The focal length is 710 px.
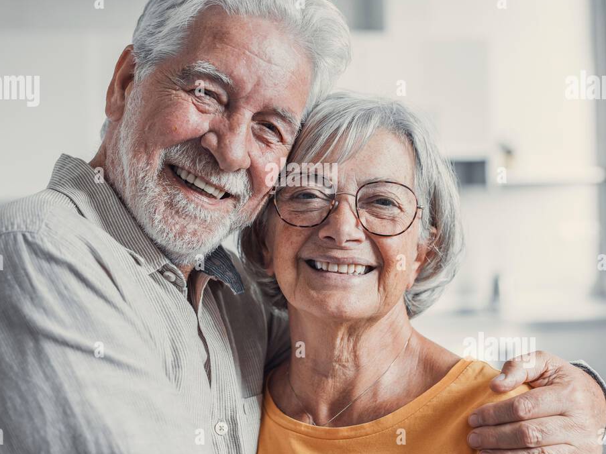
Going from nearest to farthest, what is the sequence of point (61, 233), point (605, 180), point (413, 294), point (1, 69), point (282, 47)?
point (61, 233) → point (282, 47) → point (413, 294) → point (1, 69) → point (605, 180)

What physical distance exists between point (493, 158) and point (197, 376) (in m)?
2.04

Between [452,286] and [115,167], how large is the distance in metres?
2.09

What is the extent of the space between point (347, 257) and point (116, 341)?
1.00 ft

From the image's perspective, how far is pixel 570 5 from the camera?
9.60 feet

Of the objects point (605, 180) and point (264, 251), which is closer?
point (264, 251)

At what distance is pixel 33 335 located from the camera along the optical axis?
72cm

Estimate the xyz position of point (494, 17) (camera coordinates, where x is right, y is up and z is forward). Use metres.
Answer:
(0.80, 0.88, 2.93)

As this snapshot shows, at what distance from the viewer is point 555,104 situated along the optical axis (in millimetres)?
2977

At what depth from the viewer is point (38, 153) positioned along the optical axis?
2377mm

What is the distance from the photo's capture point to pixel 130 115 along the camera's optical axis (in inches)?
36.9

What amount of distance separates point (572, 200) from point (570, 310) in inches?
21.8

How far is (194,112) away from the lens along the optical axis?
89cm

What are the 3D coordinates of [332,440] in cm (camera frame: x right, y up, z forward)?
(4, -28, 93)

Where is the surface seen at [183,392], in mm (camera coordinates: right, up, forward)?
(-147, -203, 873)

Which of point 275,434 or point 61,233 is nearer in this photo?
point 61,233

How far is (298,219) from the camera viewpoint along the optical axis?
3.05 feet

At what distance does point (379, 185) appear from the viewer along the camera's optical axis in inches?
36.0

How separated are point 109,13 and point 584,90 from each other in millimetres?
2005

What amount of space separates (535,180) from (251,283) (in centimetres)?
188

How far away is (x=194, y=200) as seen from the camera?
0.90 meters

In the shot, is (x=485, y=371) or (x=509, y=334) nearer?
(x=485, y=371)

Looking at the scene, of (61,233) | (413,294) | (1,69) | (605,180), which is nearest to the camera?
(61,233)
